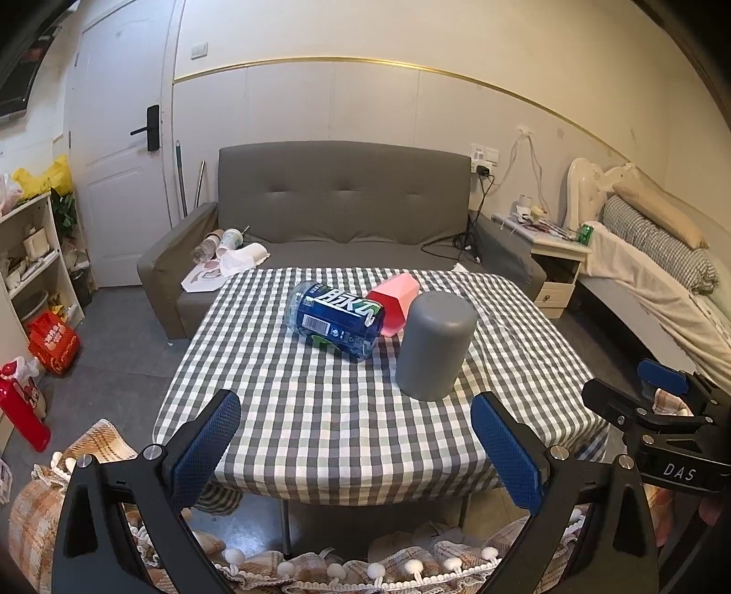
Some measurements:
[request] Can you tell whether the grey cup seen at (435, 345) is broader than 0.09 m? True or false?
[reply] False.
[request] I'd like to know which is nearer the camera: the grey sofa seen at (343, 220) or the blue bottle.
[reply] The blue bottle.
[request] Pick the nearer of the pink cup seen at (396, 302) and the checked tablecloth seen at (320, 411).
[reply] The checked tablecloth.
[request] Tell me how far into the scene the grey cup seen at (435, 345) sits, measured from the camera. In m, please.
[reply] 0.249 m.
